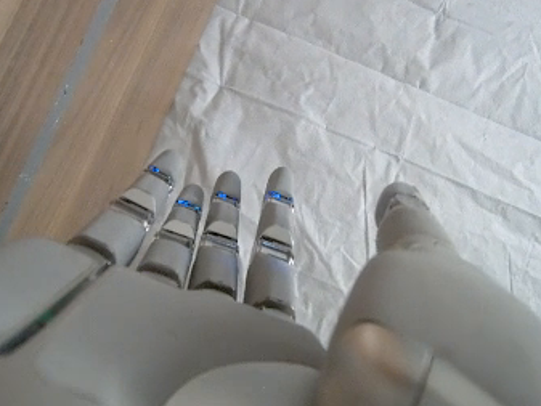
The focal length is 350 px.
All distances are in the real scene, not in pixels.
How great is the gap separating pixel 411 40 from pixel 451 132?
0.15 metres

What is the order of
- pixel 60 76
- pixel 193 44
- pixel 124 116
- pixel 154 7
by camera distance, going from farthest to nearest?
pixel 193 44
pixel 124 116
pixel 154 7
pixel 60 76

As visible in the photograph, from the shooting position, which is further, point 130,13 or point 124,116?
point 124,116

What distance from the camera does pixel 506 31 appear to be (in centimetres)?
58.4

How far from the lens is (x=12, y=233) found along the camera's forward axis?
0.26 metres

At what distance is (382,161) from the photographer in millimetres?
548

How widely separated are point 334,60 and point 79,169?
0.40m

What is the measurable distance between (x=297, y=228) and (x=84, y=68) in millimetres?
337

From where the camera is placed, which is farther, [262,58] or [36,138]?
[262,58]

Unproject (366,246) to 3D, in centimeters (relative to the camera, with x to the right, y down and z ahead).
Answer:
(14.5, 6.0, 53.4)

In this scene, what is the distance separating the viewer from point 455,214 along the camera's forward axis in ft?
1.83

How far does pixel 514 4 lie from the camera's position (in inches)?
23.06

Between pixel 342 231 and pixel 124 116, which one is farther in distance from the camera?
pixel 342 231

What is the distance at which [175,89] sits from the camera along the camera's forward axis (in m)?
0.51

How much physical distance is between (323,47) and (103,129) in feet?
1.18

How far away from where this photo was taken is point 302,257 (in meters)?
0.52

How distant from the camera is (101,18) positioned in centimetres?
26.0

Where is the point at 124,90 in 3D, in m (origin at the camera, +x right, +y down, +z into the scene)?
(-0.142, -0.101, 0.347)

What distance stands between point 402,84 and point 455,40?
11.4cm

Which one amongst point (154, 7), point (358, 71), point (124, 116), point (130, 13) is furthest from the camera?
point (358, 71)

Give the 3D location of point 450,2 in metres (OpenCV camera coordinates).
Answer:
(0.291, -0.300, 0.575)

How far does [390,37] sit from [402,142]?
0.15 metres

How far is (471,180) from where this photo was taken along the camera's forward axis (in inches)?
22.25
